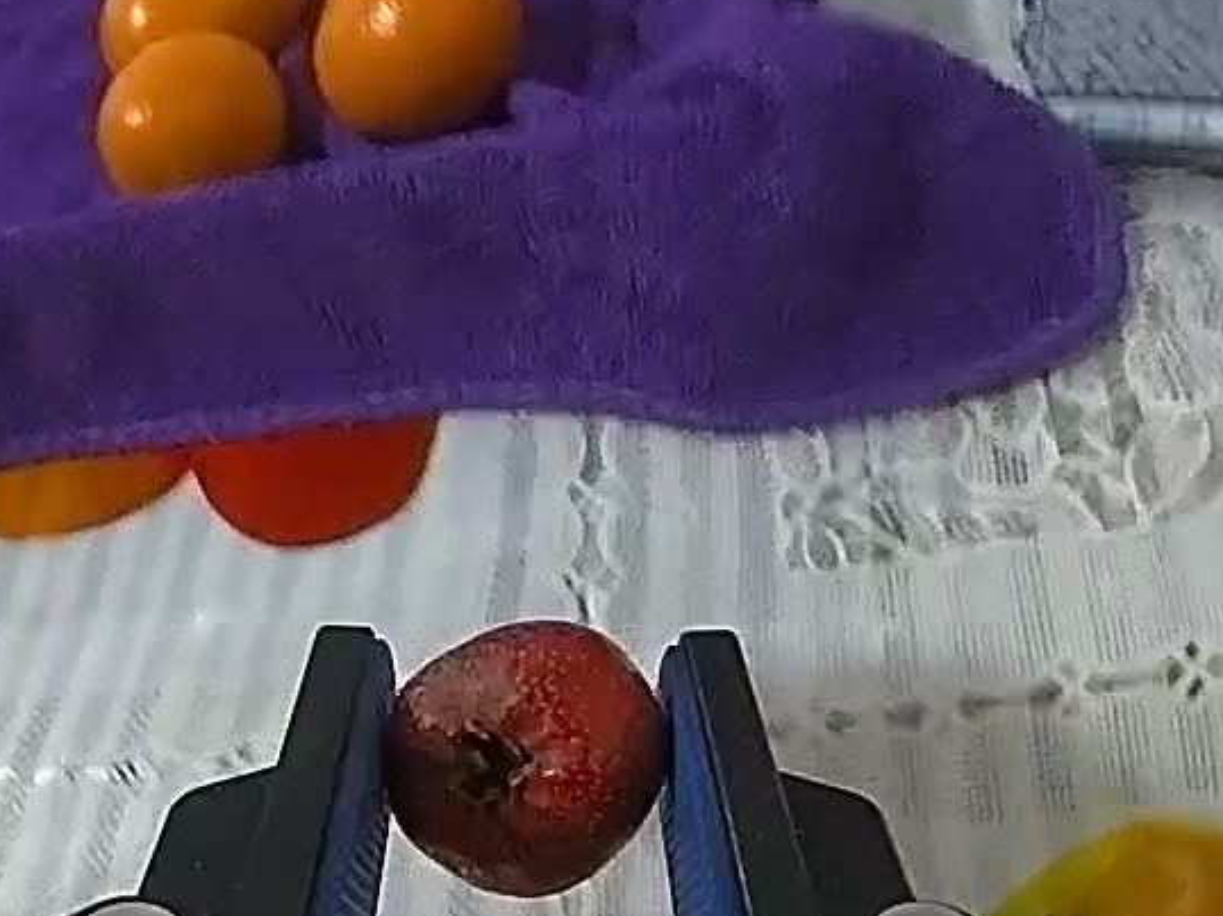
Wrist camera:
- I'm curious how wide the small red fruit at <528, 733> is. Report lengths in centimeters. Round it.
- roughly 2 centimeters
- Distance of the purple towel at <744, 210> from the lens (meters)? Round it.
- roughly 0.17 meters
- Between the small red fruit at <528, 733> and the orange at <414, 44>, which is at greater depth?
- the orange
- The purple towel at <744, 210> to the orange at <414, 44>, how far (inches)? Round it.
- roughly 3 inches
